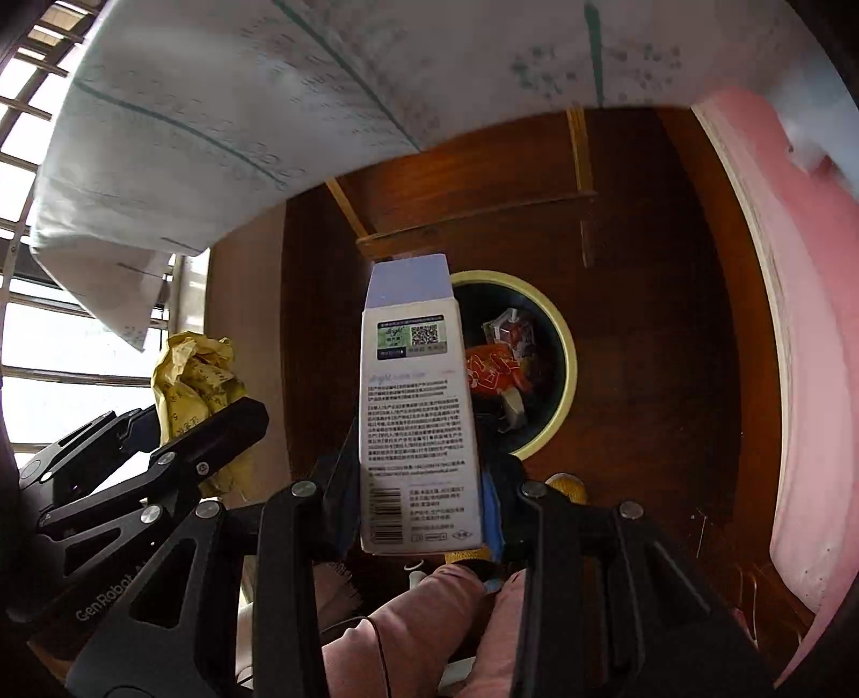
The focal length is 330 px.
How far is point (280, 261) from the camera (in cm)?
72.2
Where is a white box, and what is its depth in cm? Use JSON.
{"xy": [416, 398], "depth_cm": 10.6}
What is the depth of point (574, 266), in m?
0.578
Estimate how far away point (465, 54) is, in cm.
8.0
